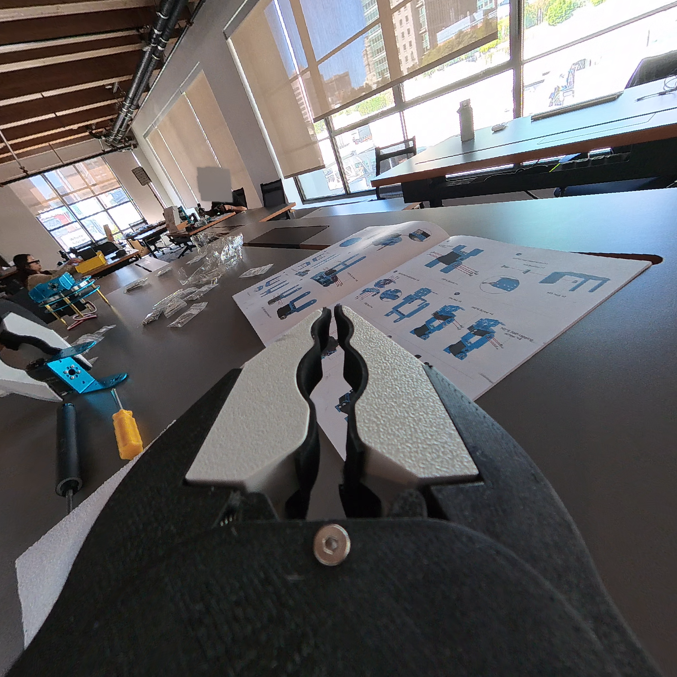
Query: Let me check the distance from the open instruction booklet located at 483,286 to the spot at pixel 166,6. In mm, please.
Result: 5381mm
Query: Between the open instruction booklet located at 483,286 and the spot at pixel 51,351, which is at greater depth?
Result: the spot at pixel 51,351
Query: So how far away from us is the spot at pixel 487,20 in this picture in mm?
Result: 2502mm
